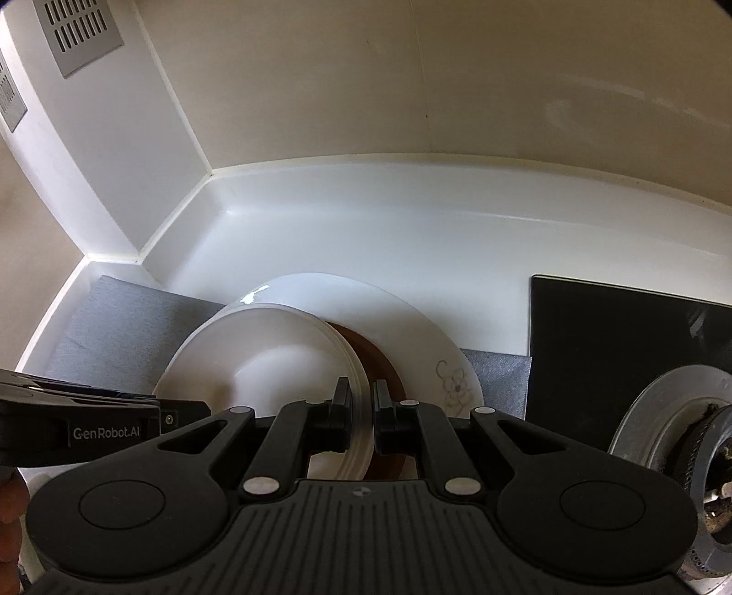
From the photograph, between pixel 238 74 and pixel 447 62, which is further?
pixel 238 74

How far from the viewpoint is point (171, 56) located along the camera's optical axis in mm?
247

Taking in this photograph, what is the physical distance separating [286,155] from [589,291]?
1.051 feet

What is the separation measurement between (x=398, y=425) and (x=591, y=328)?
19.9 centimetres

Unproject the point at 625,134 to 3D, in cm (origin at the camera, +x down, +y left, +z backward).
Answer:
(-14.8, -22.6, -19.9)

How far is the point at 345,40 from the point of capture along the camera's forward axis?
21.9 centimetres

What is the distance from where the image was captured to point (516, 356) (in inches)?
8.31

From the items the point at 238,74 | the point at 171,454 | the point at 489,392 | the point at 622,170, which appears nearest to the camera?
the point at 171,454

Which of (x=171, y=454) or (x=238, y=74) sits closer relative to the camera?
(x=171, y=454)

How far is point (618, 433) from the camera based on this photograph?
6.41 inches

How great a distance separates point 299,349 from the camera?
6.89 inches

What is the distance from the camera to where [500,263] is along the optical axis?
0.271 metres

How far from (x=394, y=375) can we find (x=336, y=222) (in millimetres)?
206

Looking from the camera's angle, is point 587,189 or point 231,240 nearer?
point 587,189

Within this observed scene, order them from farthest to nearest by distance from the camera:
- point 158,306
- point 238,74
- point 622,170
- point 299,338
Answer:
point 158,306 > point 238,74 > point 622,170 > point 299,338

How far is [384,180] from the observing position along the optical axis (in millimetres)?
315

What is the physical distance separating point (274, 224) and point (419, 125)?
0.189 metres

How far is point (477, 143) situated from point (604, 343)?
196mm

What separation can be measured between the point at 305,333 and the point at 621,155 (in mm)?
302

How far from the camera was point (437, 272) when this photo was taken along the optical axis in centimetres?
28.1

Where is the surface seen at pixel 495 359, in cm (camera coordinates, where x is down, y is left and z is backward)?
(3.3, -8.8, -21.3)

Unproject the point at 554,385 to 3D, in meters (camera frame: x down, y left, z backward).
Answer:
(0.050, -0.127, -0.197)

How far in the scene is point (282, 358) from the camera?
0.584 feet
